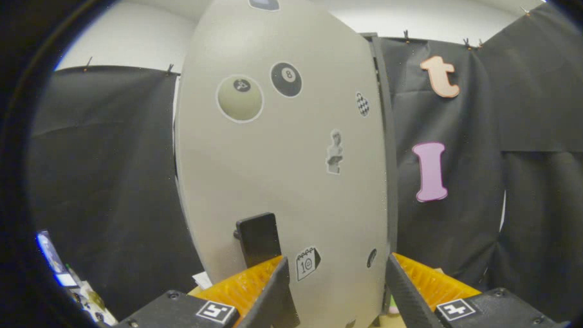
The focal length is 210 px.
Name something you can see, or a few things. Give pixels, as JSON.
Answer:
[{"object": "shoe cabinet door", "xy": [279, 168]}]

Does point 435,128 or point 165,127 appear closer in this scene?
point 435,128

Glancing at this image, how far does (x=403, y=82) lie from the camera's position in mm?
793

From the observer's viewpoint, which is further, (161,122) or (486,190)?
(161,122)

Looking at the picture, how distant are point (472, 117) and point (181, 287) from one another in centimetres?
190.0

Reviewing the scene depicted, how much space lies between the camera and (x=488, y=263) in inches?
22.56

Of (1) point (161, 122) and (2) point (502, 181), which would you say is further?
(1) point (161, 122)

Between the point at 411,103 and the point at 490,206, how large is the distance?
2.277 feet

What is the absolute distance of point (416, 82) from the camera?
2.507 feet

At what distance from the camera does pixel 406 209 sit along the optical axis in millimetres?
801

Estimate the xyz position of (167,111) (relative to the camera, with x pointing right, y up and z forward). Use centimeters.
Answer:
(-77.9, 37.4, 106.4)

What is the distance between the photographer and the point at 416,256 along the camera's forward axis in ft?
2.525

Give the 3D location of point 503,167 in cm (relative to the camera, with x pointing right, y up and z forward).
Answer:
(97.0, 0.7, 57.7)

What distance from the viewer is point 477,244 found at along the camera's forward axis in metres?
0.626

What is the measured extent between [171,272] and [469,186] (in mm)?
1661

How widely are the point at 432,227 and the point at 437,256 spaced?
0.196m

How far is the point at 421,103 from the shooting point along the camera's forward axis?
2.499 feet

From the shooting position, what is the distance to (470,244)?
0.647 meters
